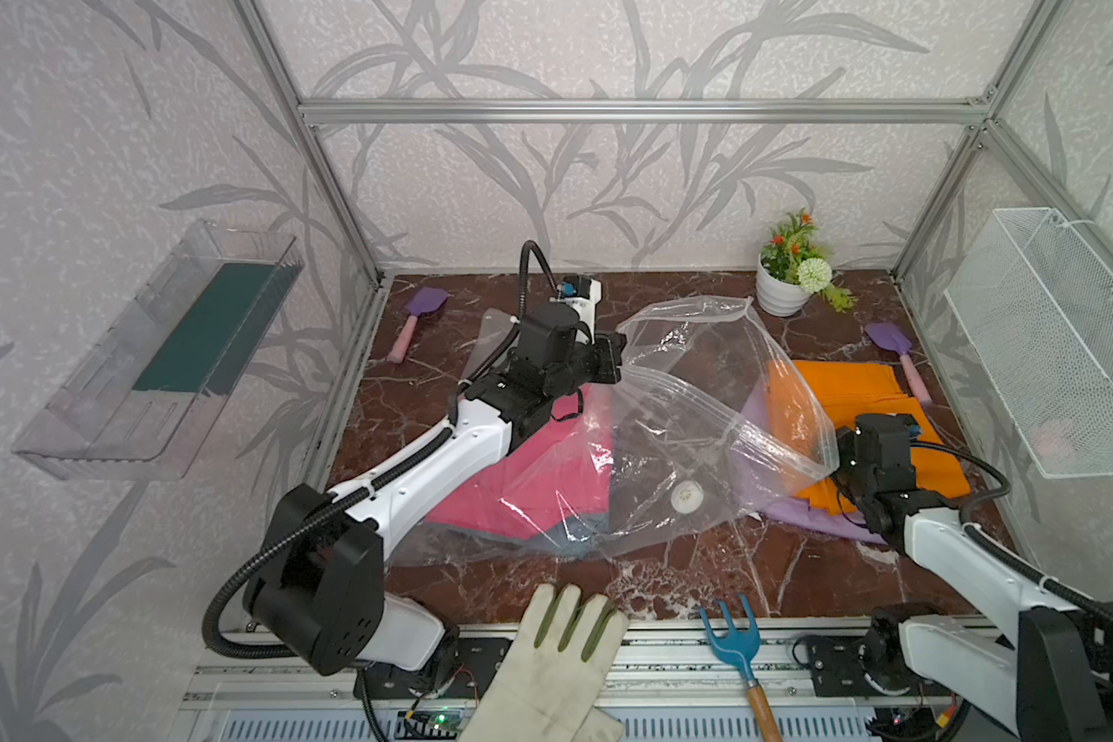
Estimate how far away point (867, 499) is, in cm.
68.4
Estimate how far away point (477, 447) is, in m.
0.548
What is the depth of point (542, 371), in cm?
62.8
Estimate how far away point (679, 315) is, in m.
0.865
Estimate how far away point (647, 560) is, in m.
0.847
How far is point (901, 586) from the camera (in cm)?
82.2
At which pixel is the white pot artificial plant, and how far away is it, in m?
(791, 268), 1.041 m
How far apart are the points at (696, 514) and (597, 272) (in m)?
0.578
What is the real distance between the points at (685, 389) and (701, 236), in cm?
50.3
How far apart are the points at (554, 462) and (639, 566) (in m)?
0.202
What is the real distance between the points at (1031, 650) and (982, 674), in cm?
13.4
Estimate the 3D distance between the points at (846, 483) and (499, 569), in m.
0.522
